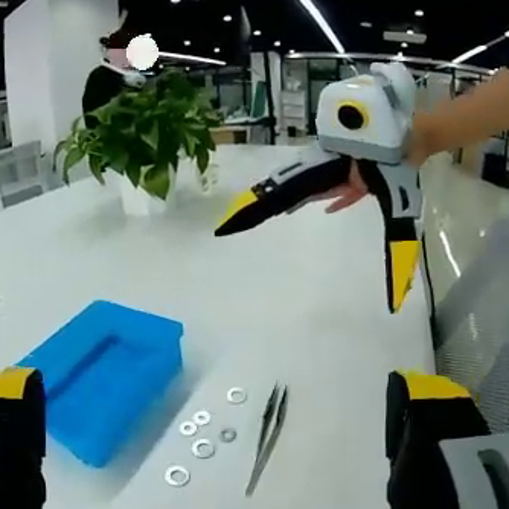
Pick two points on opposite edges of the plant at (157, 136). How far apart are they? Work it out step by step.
True size ~ 31.9 cm
Edge pixels: (93, 175), (210, 105)
Apparent size = sqrt((210 - 93)**2 + (175 - 105)**2) = 136 px
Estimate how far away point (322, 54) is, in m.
4.89
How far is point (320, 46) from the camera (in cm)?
477.3
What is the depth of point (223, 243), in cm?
61.6
